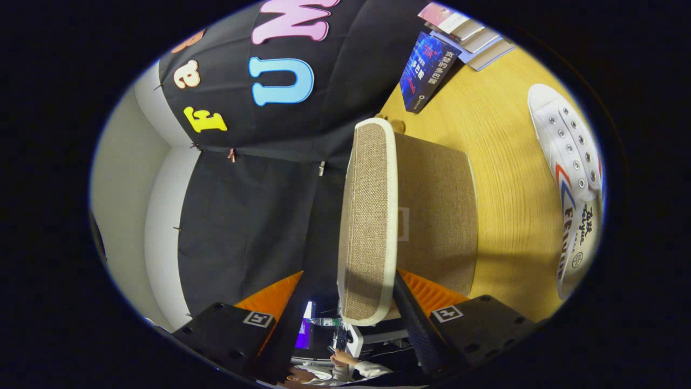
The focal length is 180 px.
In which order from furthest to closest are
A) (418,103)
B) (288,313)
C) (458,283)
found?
(418,103)
(458,283)
(288,313)

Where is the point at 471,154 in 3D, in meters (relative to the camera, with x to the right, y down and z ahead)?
(0.208, -0.093, 0.242)

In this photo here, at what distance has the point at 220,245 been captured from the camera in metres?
0.988

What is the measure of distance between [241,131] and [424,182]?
1.227 meters

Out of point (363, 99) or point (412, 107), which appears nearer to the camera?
point (412, 107)

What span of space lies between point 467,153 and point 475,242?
0.174m

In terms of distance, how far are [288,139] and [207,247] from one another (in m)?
1.091

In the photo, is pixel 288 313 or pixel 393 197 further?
pixel 393 197

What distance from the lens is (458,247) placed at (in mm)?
194

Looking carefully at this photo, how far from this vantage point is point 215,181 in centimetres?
108.8

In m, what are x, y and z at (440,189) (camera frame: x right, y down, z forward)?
(0.115, -0.017, 0.206)

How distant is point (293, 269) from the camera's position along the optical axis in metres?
1.035

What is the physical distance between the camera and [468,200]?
218 millimetres

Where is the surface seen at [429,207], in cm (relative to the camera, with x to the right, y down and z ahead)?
(9.4, 0.8, 19.5)

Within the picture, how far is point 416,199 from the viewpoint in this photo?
19.2cm

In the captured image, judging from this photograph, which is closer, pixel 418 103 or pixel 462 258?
pixel 462 258

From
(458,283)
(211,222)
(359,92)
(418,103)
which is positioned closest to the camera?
(458,283)

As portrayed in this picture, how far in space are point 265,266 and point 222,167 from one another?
3.054 feet

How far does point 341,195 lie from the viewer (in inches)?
46.93

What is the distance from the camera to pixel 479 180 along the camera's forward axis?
0.223 metres

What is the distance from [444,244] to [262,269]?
3.833ft

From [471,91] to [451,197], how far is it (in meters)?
0.253

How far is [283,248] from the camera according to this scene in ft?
3.485
